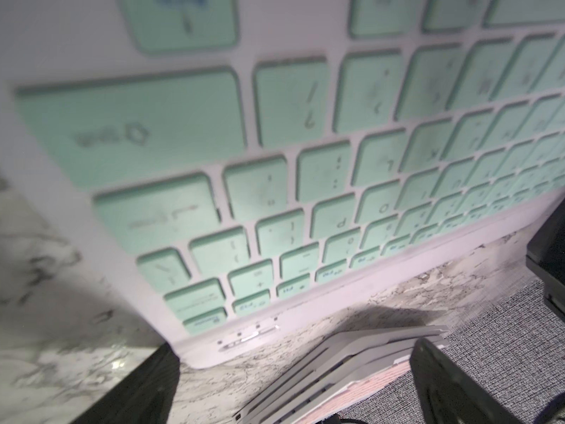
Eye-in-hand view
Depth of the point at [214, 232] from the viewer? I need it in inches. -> roughly 2.5 inches
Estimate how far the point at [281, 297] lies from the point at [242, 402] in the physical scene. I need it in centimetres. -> roughly 16.2 centimetres
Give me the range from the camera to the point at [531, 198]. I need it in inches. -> roughly 5.3 inches
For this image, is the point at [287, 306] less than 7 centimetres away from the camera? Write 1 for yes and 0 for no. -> 0
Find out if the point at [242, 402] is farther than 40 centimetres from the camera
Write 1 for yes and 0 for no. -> 0
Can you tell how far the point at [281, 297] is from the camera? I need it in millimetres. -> roughly 98 millimetres
